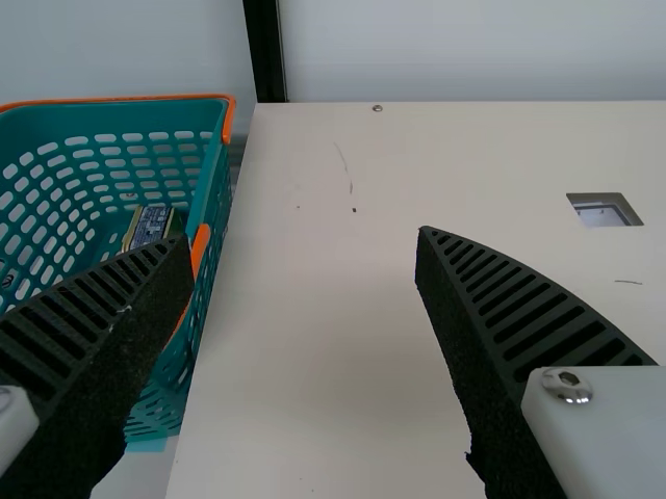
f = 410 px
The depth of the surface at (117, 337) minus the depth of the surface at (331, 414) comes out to -191 mm.
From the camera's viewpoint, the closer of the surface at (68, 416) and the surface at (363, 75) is the surface at (68, 416).
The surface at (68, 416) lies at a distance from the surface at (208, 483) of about 218 mm.
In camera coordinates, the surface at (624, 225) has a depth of 399 mm.
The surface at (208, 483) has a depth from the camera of 253 mm.
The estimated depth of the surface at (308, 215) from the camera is 408 mm.
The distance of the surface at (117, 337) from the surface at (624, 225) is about 460 mm.
